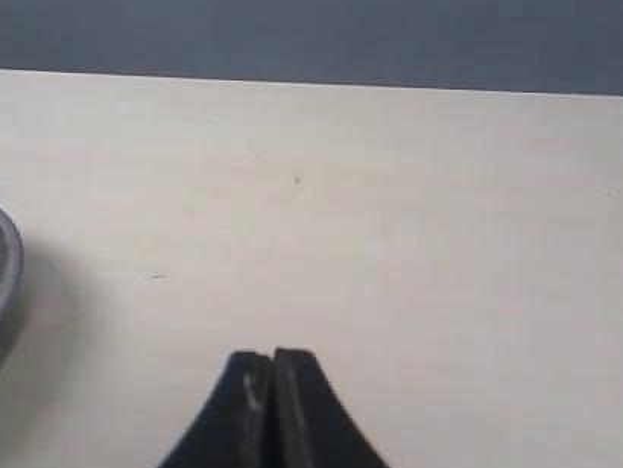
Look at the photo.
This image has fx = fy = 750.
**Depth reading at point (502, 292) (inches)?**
approximately 16 inches

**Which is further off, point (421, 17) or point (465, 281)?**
point (421, 17)

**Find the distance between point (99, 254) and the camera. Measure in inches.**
approximately 16 inches

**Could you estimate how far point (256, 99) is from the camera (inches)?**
approximately 24 inches

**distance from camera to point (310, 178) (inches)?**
approximately 19 inches

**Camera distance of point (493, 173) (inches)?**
approximately 20 inches

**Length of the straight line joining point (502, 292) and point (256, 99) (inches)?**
approximately 11 inches

